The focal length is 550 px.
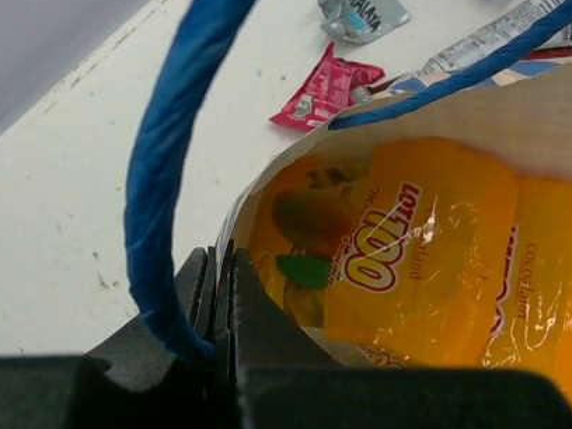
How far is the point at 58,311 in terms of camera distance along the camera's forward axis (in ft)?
1.631

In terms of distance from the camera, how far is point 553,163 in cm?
31.3

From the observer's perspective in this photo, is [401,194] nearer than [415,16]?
Yes

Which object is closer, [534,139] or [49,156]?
[534,139]

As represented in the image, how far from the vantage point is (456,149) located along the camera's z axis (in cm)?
31.5

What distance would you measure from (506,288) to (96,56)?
507 mm

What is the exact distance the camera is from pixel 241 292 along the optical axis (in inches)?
4.25

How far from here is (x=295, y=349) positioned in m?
0.080

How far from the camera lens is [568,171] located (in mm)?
316

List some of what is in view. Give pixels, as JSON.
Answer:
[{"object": "blue cord handle", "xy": [198, 66]}]

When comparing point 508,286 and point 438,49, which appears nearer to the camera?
point 508,286

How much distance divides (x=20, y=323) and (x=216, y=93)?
29.7cm

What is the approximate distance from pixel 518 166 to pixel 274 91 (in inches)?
11.35

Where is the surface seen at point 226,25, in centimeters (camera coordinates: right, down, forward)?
(-0.6, -1.8, 5.2)

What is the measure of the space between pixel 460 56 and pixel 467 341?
9.81 inches

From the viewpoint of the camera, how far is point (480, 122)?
0.292 m

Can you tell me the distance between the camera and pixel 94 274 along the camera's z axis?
50.7cm

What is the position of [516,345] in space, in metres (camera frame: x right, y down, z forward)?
(0.122, 0.069, 0.299)
